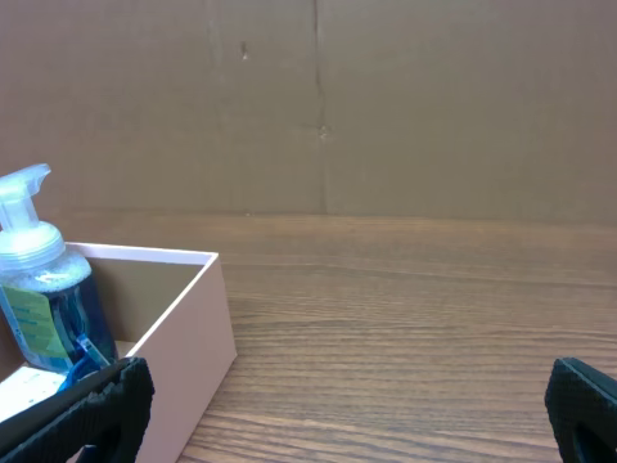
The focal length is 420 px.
What side-to-side motion aligns the claw with the bottle?
[A] right by 0.22 m
[B] left by 0.22 m
-> B
would 0.07 m of forward travel leave the gripper short of the bottle
[A] No
[B] Yes
-> B
